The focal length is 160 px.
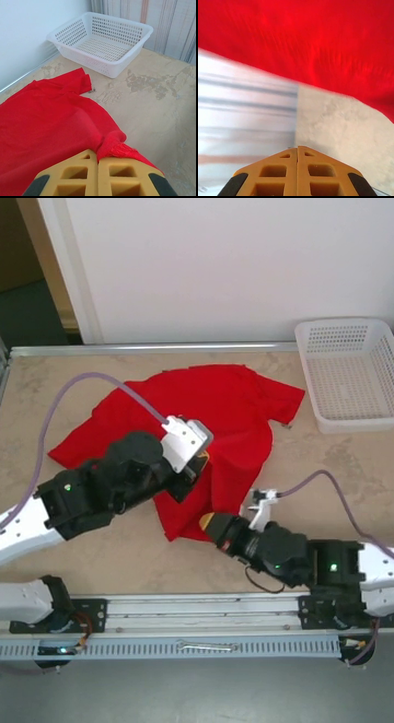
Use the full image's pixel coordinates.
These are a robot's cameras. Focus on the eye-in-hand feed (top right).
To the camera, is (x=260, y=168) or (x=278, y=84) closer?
(x=260, y=168)

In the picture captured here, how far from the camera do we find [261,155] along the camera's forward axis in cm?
68.5

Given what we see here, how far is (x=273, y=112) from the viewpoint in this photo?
72.8 centimetres

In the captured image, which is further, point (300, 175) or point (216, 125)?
point (216, 125)

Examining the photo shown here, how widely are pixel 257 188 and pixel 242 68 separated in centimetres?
70.0

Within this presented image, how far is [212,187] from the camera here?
0.570m

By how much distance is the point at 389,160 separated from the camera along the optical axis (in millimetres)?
268

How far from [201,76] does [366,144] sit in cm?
63.5

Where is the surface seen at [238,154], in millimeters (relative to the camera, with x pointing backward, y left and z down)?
(-655, 233, 229)

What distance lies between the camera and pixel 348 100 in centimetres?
38.8

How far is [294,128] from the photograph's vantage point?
29.59 inches

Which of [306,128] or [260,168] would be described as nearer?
[260,168]

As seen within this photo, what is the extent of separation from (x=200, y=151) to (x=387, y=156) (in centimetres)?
62.7

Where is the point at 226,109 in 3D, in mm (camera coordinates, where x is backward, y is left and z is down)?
(-660, 284, 48)

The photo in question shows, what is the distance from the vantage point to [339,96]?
0.421m

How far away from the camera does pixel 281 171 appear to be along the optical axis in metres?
0.073

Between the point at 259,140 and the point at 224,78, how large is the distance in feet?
0.981

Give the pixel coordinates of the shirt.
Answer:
(330, 40)
